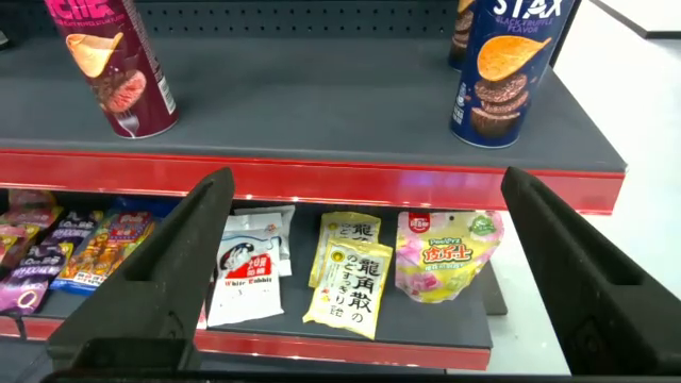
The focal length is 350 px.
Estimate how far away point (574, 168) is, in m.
0.31
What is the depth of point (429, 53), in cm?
49.7
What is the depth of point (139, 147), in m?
0.34
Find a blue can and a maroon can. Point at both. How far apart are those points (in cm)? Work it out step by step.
Blue can: pixel (516, 28), depth ≈ 25.9 cm
Maroon can: pixel (100, 26), depth ≈ 27.7 cm
Gap in the image plane ≈ 32.0 cm
Depth gap = 27.7 − 25.9 = 1.8 cm
Total distance = √(gap in the image plane² + depth gap²) = √(32.0² + 1.8²) = 32.1 cm
